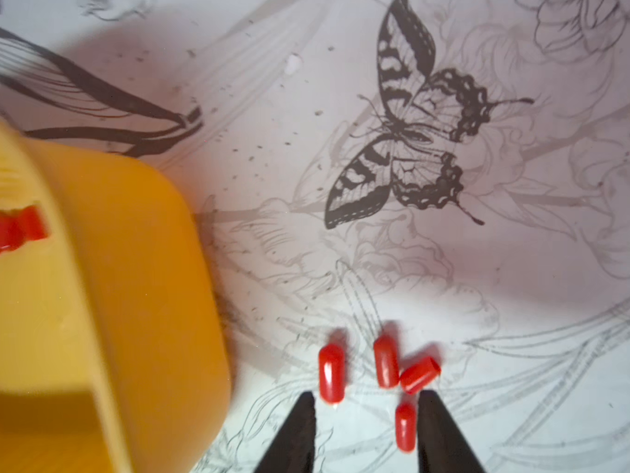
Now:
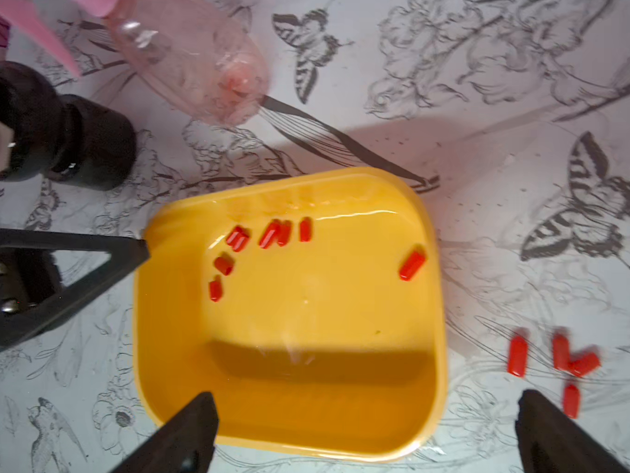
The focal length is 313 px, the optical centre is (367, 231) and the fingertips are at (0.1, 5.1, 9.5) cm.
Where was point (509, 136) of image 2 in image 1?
[288, 22]
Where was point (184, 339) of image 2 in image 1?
out of view
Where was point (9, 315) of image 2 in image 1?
out of view
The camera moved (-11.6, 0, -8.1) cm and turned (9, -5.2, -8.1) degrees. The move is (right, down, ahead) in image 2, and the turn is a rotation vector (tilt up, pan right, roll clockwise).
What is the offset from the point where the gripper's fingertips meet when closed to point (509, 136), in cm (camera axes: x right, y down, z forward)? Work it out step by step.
In image 1: (288, 22)
Lens distortion: small
Without the rotation = (288, 22) rotated by (-9, 5.2, 8.1) degrees = (347, 83)
Parallax in x = 347 - 509 = -162 px
Pixels from centre = 347 - 367 = -20 px
Depth = (focal length * move right - pixels from centre * move ahead) / parallax = (313 * (-11.6) - (-20) * (-8.1)) / (-162) = (-3630.8 - 162) / (-162) = -3792.8 / (-162) = 23.4 cm
Right of the camera ~ 10.7 cm
Down from the camera ~ -6.6 cm
Offset = (right, down, depth) - fingertips = (10.7, -6.6, 23.4) - (0.1, 5.1, 9.5) = (10.6, -11.7, 13.9) cm
Would closing now pinch that exact spot? no
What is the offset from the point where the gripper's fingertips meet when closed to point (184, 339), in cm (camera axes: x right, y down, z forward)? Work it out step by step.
In image 1: out of view, so can't triangulate
Depth by eye ~ 28.9 cm
Right of the camera ~ -16.9 cm
Down from the camera ~ 9.3 cm
Offset = (right, down, depth) - fingertips = (-16.9, 9.3, 28.9) - (0.1, 5.1, 9.5) = (-17.0, 4.2, 19.4) cm
Would closing now pinch that exact spot? no
